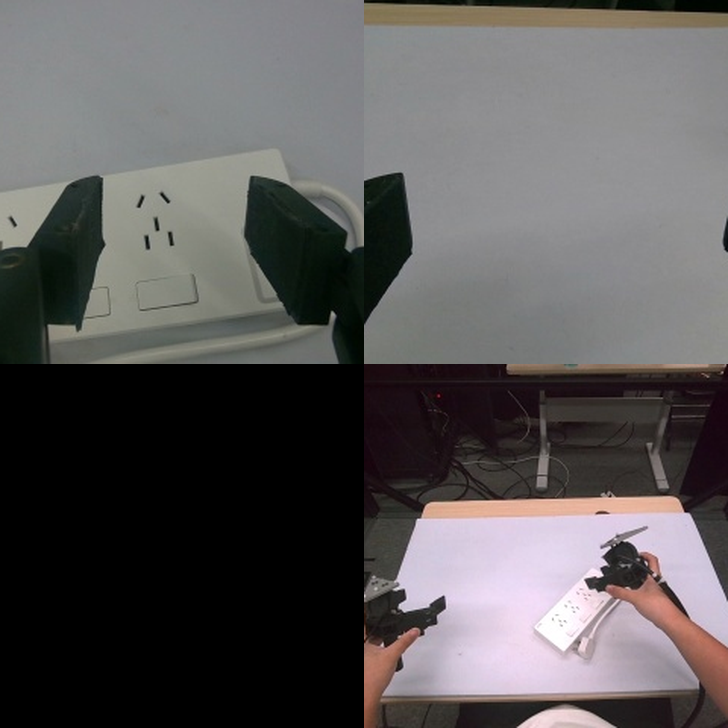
* **pixel 357,209 depth (from camera):** 20 cm
* **front-most of pixel 105,320, pixel 246,94:** pixel 105,320
* **estimated depth of pixel 302,345:** 18 cm
